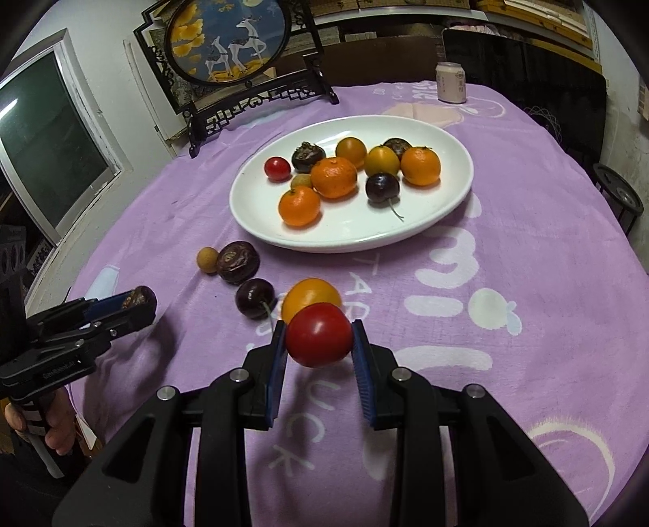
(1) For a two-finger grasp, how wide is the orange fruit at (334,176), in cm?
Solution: 4.3 cm
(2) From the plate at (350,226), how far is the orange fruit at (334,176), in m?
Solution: It comes to 0.049 m.
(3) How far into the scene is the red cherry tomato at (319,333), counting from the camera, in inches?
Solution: 4.0 in or so.
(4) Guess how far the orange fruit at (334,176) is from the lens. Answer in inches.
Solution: Maybe 8.6 in.
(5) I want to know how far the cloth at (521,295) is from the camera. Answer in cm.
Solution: Around 13.4 cm.
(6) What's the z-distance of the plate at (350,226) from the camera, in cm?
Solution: Its depth is about 21.4 cm.
